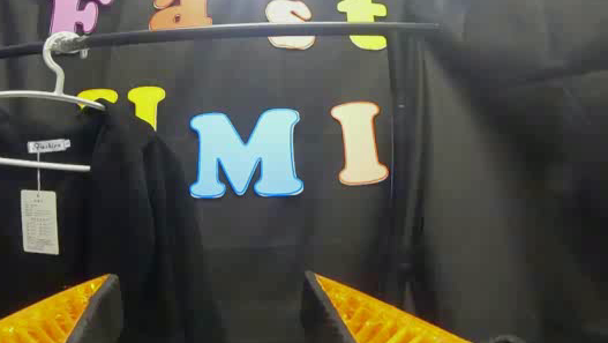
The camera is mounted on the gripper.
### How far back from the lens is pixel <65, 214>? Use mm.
Approximately 387 mm.

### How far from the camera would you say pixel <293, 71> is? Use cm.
Approximately 119.4 cm.

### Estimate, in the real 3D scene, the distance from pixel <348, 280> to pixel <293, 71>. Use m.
Approximately 0.782 m.

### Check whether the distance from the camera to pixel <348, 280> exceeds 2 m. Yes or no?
No.

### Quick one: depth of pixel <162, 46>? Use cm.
Approximately 113.6 cm.

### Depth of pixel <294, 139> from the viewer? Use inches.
Approximately 44.8 in.

